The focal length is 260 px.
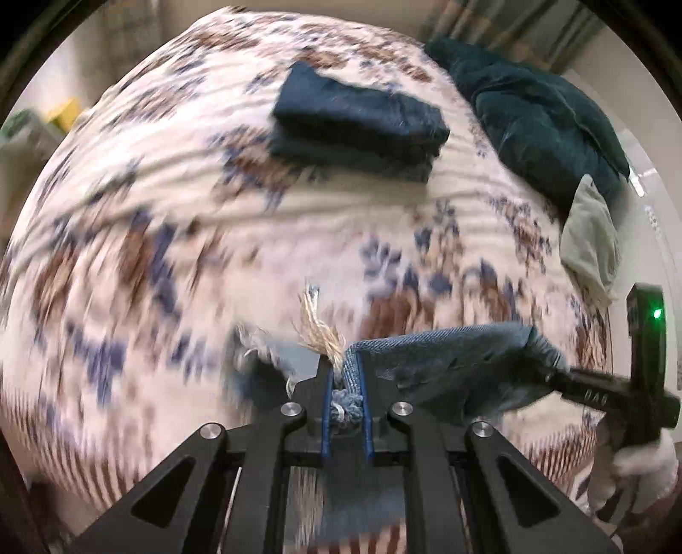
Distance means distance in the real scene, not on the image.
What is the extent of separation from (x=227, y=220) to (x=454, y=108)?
29.52 inches

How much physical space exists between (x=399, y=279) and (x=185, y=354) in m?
0.315

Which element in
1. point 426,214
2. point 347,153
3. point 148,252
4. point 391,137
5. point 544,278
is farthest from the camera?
point 544,278

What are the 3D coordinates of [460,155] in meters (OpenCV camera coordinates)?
(0.292, -0.329, 0.538)

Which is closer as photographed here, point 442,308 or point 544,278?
point 442,308

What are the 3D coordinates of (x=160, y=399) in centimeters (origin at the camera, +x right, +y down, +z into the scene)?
(-23.1, 14.1, 25.1)

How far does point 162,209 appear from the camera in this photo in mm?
321

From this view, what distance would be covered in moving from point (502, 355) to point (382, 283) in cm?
21.7

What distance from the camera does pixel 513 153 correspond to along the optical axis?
550mm

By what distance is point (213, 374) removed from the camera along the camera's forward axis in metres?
0.281

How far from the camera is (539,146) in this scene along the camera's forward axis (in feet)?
1.619

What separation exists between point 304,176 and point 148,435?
45.3 centimetres

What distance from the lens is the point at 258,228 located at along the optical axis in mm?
352

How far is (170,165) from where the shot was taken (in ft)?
1.130

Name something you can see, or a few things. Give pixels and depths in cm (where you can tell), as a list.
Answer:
- floral blanket (171,256): 30.8 cm
- dark teal garment (537,124): 48.5 cm
- grey-green cloth (593,239)

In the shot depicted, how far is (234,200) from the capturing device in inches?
13.96

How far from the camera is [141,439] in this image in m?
0.223

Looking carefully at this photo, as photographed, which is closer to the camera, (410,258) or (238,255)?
(238,255)
